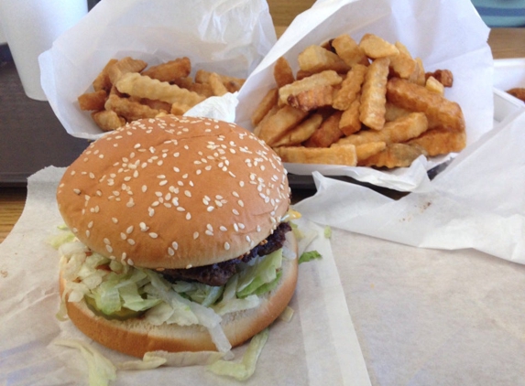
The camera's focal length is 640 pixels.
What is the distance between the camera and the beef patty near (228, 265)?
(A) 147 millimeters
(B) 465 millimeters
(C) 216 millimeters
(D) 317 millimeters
D
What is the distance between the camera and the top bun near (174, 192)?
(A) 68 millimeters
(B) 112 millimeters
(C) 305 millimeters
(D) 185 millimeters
C
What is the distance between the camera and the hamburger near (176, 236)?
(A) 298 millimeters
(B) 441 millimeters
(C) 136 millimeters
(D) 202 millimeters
A
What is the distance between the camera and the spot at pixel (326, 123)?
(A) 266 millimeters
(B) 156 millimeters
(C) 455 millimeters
C
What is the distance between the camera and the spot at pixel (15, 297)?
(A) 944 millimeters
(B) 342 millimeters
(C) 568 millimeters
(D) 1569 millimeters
B
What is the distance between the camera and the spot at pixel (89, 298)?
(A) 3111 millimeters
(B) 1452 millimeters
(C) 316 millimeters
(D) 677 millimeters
C
